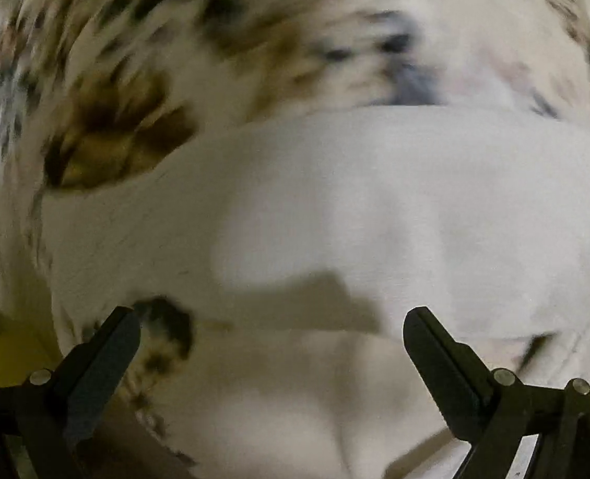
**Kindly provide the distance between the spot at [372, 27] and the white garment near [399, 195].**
10.5 cm

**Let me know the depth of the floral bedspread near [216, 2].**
15.8 cm

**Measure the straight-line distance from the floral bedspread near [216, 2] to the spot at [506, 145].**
19.7 cm

